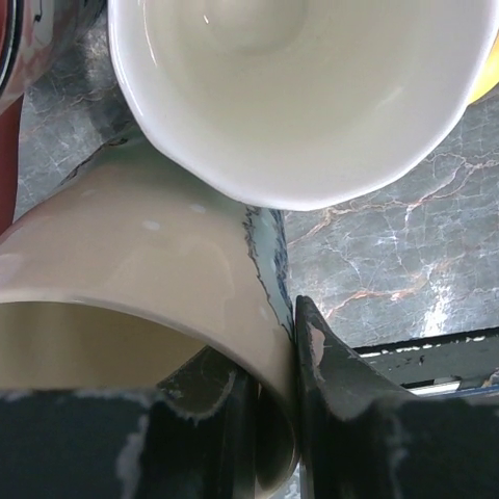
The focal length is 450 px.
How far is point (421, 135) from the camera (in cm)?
11.1
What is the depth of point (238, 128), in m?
0.115
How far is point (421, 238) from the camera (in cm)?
27.2
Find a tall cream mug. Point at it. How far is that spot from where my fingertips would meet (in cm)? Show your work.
Where the fingertips would meet: pixel (277, 307), depth ~ 14.9 cm
Tall cream mug: pixel (262, 59), depth ~ 18.4 cm
Ahead = object depth - fingertip depth = 18.4 - 14.9 = 3.5 cm
Right of the fingertips ~ -0.7 cm
Down from the fingertips ~ -9.7 cm
Straight-line distance = sqrt(ahead**2 + right**2 + down**2) = sqrt(3.5**2 + (-0.7)**2 + (-9.7)**2) = 10.3 cm
